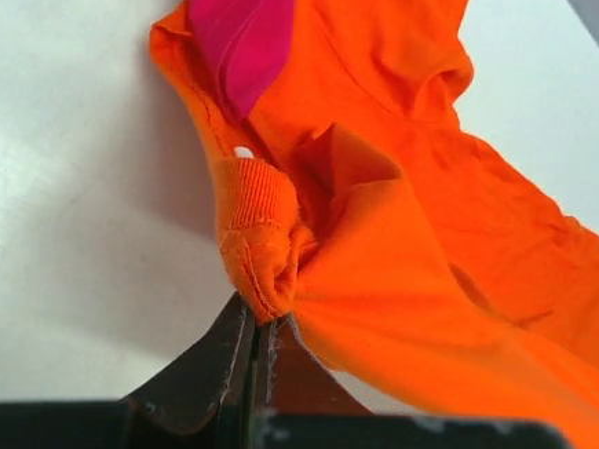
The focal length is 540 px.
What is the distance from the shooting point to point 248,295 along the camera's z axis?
127 millimetres

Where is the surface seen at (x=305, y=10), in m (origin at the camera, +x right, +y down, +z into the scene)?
(0.003, -0.138, 0.353)

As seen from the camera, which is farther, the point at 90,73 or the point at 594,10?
the point at 594,10

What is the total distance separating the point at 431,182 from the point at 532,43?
209 mm

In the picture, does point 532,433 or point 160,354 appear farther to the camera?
point 160,354

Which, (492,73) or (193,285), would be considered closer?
(193,285)

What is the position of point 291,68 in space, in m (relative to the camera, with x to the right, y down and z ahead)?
(-0.005, -0.098, 0.342)

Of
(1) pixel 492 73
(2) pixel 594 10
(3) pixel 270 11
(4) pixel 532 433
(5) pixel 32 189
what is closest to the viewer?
(4) pixel 532 433

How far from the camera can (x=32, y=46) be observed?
0.261 metres

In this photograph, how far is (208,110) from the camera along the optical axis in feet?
0.981

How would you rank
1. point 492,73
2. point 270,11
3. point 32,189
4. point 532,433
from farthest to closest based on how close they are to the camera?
point 492,73, point 270,11, point 32,189, point 532,433

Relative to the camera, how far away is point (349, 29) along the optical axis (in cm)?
37.3

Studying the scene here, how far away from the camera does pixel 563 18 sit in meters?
0.562

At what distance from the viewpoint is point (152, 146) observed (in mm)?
296

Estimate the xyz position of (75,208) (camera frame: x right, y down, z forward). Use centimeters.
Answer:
(-11.4, -0.8, 27.0)

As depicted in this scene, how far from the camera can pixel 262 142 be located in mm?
324

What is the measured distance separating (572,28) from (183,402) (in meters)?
0.622

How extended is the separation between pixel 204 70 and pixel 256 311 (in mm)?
211

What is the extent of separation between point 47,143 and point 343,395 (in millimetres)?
234

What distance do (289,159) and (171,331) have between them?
12.2 cm

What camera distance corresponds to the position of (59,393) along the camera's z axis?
0.262 m

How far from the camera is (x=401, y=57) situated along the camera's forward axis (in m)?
0.392
